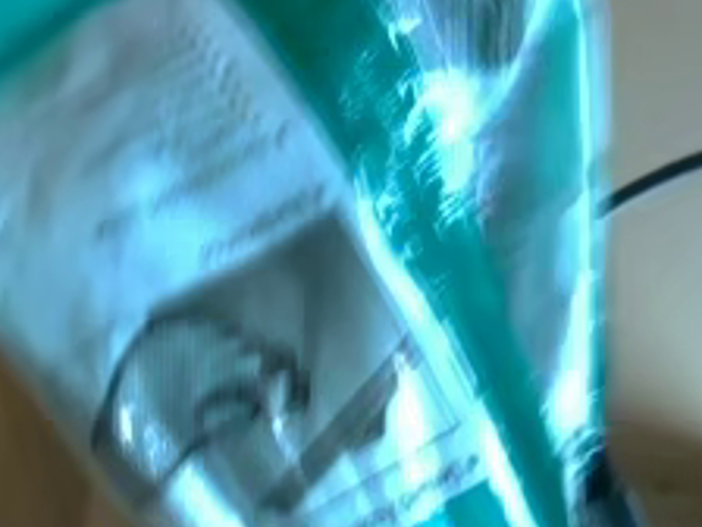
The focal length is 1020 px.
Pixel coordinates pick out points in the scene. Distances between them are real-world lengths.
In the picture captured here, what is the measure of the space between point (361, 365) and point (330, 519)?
23 mm

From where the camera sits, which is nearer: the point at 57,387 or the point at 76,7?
the point at 57,387

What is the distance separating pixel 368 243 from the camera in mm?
153

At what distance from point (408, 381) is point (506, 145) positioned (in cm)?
4.7

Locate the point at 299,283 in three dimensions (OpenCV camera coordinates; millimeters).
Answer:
(-8, 3, 151)

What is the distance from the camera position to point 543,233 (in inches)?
6.71

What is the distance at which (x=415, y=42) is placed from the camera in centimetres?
16.8

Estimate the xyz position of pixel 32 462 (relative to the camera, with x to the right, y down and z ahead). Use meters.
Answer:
(-0.259, 0.162, 0.815)

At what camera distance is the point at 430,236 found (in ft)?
0.517

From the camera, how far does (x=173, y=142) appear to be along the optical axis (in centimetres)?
15.8

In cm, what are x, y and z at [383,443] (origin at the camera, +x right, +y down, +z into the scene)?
(0.5, 2.7, 14.7)

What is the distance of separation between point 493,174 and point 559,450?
4.7 centimetres

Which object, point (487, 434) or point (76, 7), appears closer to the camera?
point (487, 434)

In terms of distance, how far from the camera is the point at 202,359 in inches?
5.89

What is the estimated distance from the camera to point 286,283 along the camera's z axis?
0.496ft

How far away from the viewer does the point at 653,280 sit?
83.1cm

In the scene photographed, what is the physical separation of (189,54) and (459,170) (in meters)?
0.046

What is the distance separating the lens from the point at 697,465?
106.2 cm

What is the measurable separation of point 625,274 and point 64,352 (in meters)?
0.722
